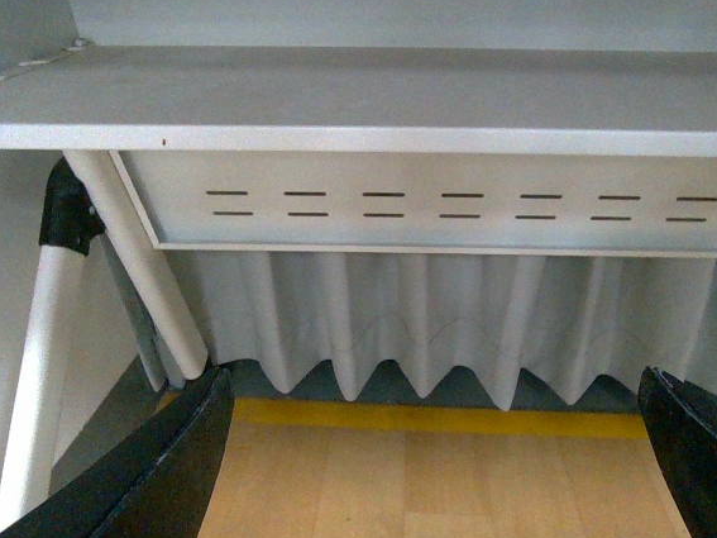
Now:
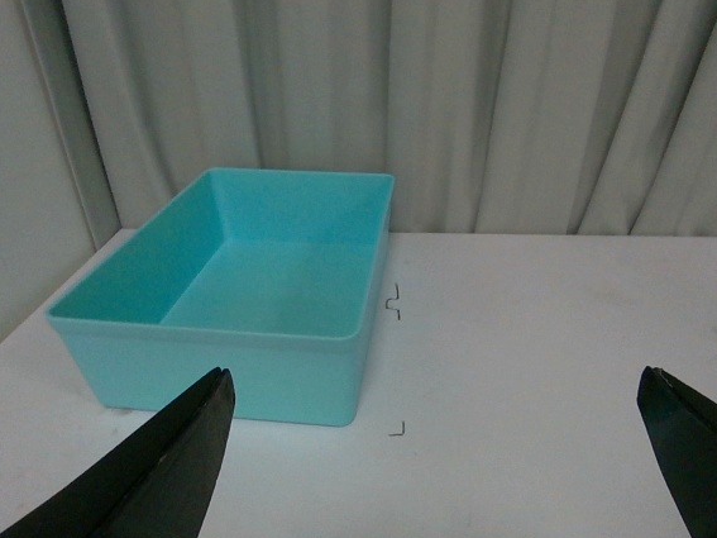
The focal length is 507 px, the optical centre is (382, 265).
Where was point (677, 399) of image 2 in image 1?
on the gripper
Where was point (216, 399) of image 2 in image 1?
on the gripper
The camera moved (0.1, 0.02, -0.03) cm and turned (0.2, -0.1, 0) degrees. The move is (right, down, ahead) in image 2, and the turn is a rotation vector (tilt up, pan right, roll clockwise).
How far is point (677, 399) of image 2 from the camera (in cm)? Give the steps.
In image 1: it moves with the camera, so can't triangulate
Depth ≈ 8.9 cm
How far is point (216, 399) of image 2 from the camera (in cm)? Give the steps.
In image 1: it moves with the camera, so can't triangulate
Depth ≈ 9.2 cm
